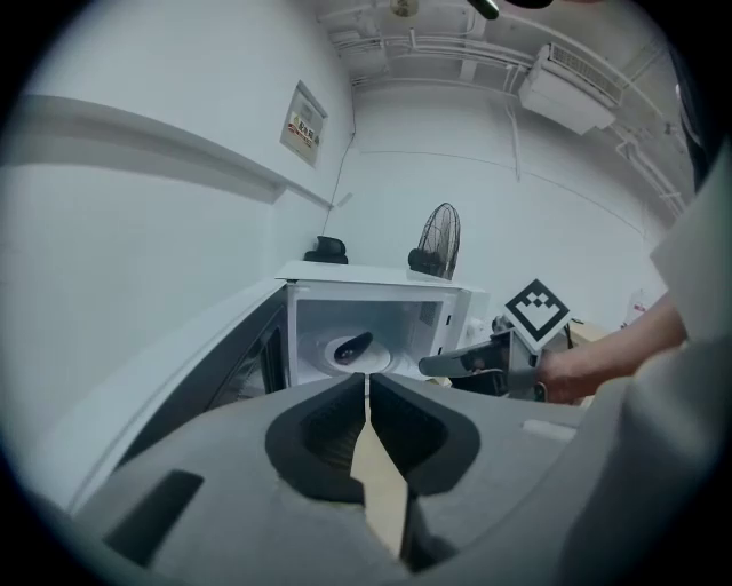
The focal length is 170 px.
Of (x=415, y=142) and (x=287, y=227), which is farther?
(x=415, y=142)

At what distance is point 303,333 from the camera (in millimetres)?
475

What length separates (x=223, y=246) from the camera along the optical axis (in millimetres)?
786

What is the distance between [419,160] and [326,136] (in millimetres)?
897

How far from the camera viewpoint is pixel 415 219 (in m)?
1.545

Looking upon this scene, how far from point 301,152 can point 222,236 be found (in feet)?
2.662

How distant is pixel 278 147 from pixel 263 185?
0.883ft

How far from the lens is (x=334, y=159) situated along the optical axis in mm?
1415

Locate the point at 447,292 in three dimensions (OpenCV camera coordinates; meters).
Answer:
(0.168, 0.007, 0.340)

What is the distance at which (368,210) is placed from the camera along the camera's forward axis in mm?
1626

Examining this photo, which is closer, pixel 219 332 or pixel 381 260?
pixel 219 332

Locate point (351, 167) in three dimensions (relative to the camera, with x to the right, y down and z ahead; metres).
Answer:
(-0.156, -1.269, 1.584)

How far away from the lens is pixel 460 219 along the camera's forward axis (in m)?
1.449

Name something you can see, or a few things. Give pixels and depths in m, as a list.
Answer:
- eggplant (352,343): 0.374 m

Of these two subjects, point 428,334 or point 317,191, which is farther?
point 317,191

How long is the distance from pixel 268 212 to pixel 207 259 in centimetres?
52.8

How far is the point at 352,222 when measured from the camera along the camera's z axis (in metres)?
1.683

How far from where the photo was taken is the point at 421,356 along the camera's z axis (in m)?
0.396
